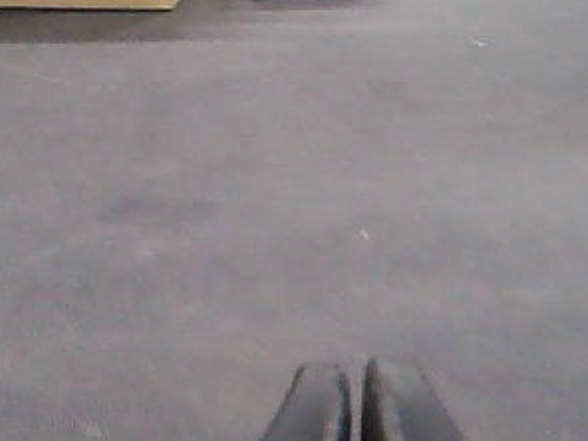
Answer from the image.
What's the distance from my viewpoint to the spot at 487,215?
=> 581 millimeters
Estimate how far from the lens the spot at 465,62 is.
=> 866 millimeters
Give me the range from the camera to the spot at 587,360.
=> 442 millimeters
If I'm looking through this camera, how far away is the spot at 58,340?
=> 468 millimeters
Can you tell how far the spot at 497,267 is from the camera?
=> 521 millimeters
Which one's further back, the spot at 477,304 or the spot at 487,12?
=> The spot at 487,12
